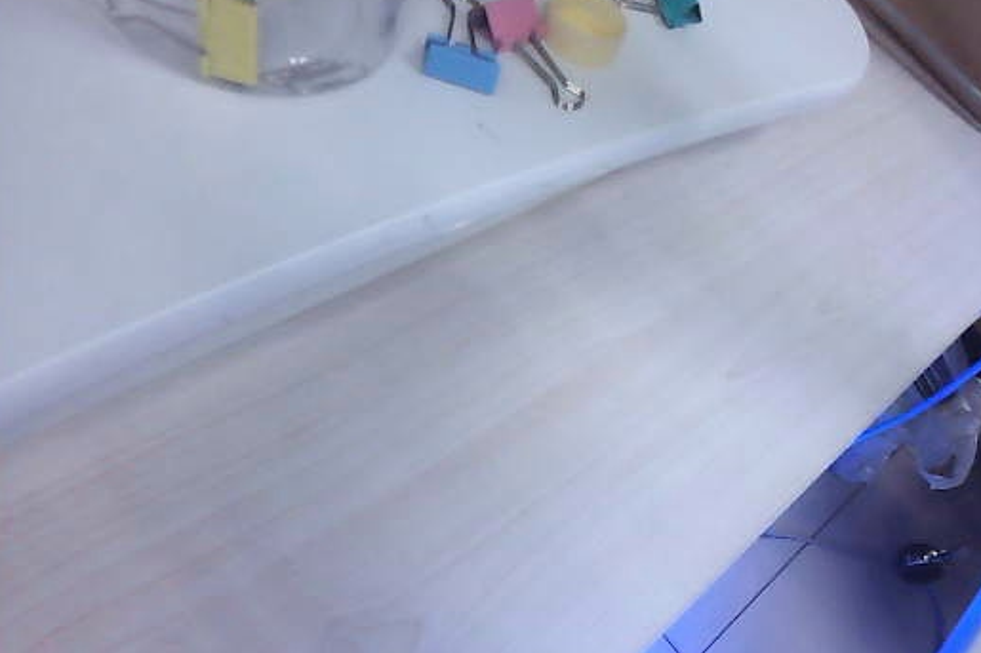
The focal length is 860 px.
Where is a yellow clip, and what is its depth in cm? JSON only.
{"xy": [225, 8], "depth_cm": 25.8}
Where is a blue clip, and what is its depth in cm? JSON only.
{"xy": [454, 63], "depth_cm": 30.4}
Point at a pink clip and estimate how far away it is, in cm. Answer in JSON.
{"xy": [513, 18], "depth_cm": 32.6}
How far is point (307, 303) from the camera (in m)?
0.274
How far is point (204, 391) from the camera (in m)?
0.278
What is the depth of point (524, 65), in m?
0.329
